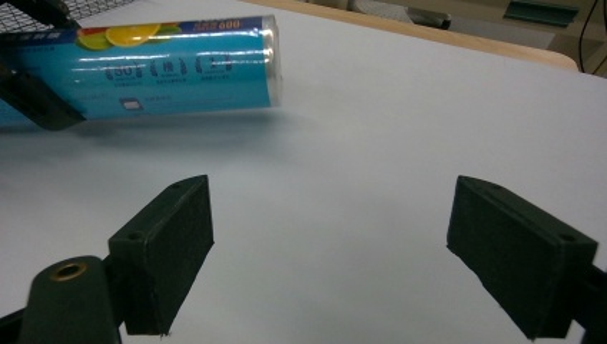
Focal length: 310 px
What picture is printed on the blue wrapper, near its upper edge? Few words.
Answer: Yellow and green fruit
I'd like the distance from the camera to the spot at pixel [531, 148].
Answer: 237mm.
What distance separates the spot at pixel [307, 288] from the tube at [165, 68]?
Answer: 151mm.
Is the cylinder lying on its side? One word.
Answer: Yes
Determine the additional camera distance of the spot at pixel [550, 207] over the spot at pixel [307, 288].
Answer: 43mm.
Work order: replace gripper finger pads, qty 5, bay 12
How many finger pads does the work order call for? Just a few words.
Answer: 5 finger pads
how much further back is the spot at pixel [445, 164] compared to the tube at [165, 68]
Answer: 34mm.
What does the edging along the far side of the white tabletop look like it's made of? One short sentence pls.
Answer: It looks like light-coloured wood.
